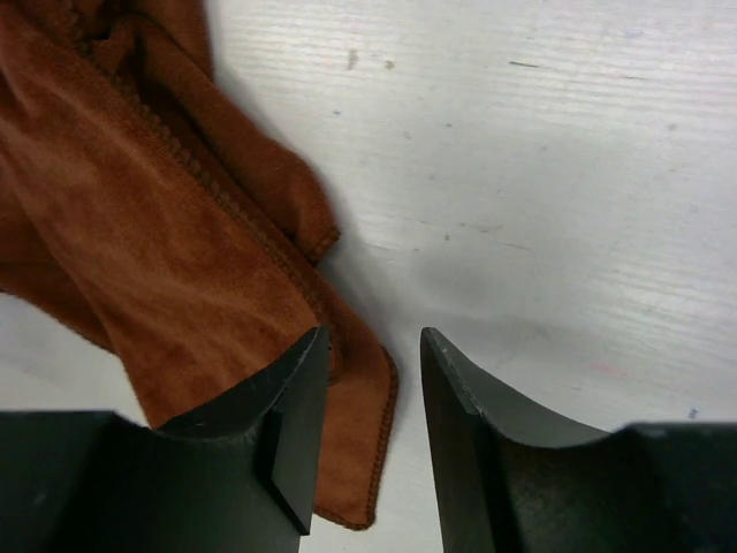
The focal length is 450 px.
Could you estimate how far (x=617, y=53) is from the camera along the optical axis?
14.4cm

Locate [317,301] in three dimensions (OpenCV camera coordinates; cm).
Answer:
(-2.4, 0.7, 18.2)

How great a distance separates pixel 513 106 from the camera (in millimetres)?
158

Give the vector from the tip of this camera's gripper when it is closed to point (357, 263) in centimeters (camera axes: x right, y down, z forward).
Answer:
(-0.7, -2.7, 4.7)

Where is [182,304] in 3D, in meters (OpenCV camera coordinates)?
(-0.090, 0.010, 0.207)

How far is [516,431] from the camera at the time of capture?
0.070 meters

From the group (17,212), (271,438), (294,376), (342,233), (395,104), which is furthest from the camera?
(17,212)

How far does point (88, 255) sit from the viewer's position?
21.0 centimetres

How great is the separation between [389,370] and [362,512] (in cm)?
9.0

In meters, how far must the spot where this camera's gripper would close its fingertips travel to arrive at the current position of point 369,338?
0.045

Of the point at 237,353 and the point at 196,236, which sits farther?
the point at 237,353

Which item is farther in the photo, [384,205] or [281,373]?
[384,205]

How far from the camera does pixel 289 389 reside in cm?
9.2

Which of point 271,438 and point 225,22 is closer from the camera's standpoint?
point 271,438

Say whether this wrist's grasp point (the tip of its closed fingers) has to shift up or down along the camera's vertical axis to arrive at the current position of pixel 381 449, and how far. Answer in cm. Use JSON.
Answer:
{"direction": "down", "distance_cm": 6.2}

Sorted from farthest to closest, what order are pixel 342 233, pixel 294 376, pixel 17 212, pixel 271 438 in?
pixel 17 212
pixel 342 233
pixel 294 376
pixel 271 438

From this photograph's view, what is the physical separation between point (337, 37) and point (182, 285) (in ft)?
0.385

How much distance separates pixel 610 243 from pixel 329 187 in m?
0.111

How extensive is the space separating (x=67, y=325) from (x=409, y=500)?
213 mm

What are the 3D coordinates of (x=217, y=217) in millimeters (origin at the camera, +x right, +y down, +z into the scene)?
(-62, -26, 175)

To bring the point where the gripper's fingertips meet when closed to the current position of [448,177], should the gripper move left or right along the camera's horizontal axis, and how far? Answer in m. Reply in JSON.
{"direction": "right", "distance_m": 0.028}

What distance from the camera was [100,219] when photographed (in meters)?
0.193

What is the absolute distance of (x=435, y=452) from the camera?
4.57 inches

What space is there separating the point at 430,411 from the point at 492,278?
0.071m

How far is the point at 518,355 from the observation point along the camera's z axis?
18.4cm

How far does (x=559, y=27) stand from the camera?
147 millimetres

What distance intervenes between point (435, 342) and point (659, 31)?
119mm
